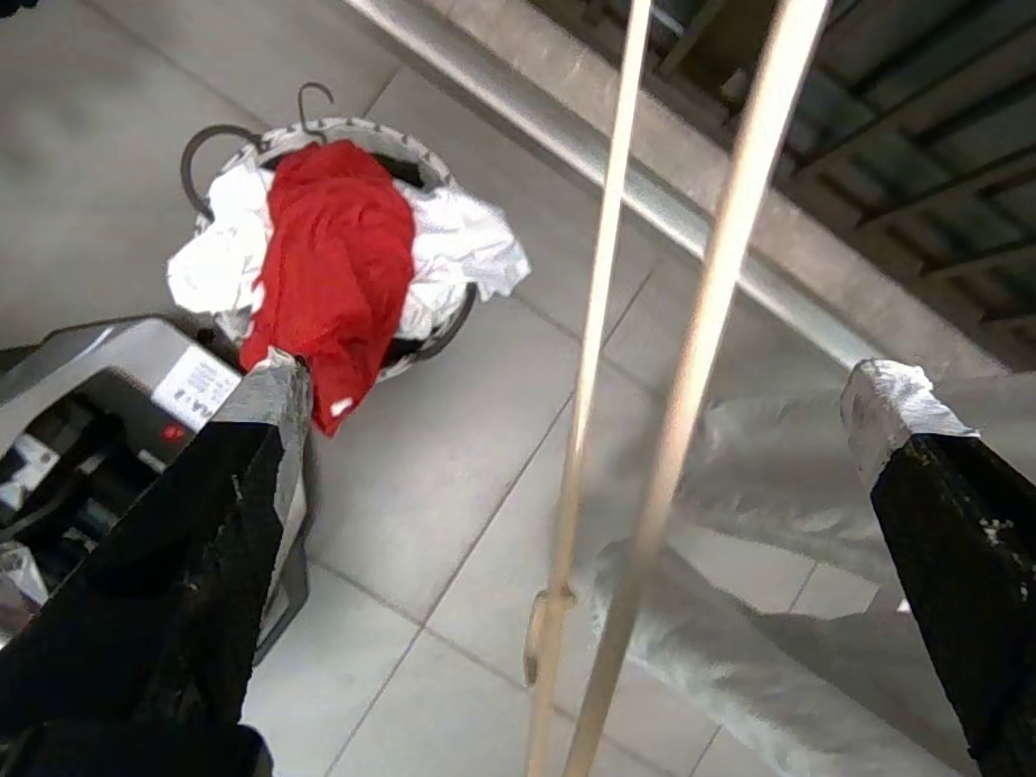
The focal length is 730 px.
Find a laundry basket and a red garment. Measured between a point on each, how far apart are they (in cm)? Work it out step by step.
Laundry basket: at (406, 158), depth ≈ 106.2 cm
Red garment: at (336, 275), depth ≈ 98.1 cm
Gap in the image plane ≈ 20.2 cm
Depth gap = 106.2 - 98.1 = 8.1 cm
Straight-line distance = sqrt(gap in the image plane^2 + depth gap^2) = sqrt(20.2^2 + 8.1^2) = 21.8 cm
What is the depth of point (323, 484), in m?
1.374
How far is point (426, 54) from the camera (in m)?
1.303
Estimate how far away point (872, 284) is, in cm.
122.3
